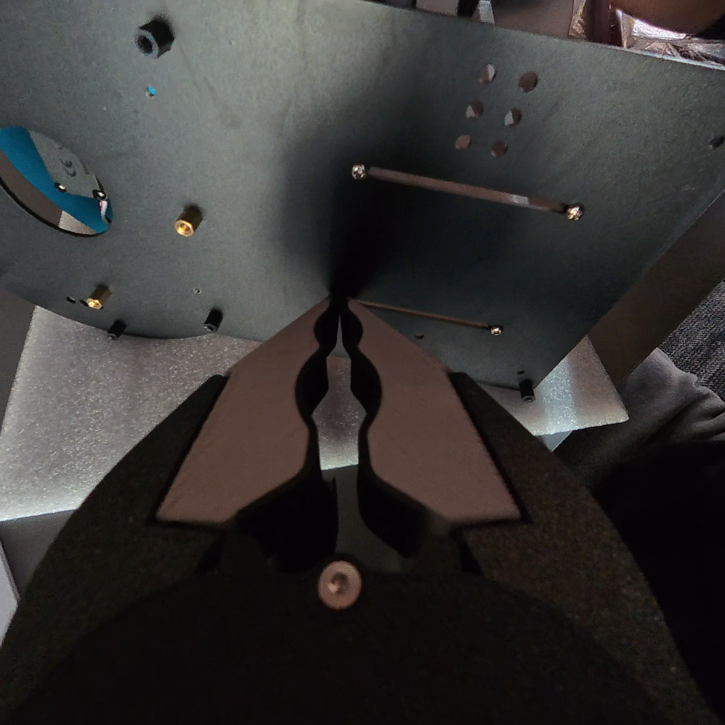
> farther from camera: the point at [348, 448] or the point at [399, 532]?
The point at [348, 448].
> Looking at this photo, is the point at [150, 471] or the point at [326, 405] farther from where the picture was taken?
The point at [326, 405].
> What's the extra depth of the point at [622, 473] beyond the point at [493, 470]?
21.9 cm.
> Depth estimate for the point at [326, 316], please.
11.9 cm.
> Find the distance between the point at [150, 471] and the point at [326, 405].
11.7 cm.
